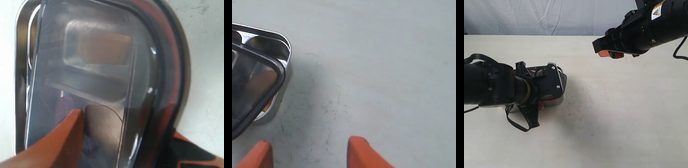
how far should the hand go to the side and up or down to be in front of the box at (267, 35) 2.4 in to the left and 0.9 in up
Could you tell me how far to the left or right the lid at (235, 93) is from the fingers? 3.8 in to the left
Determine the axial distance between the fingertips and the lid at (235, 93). Roughly 8.3 in
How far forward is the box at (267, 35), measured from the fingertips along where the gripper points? Roughly 11.1 in
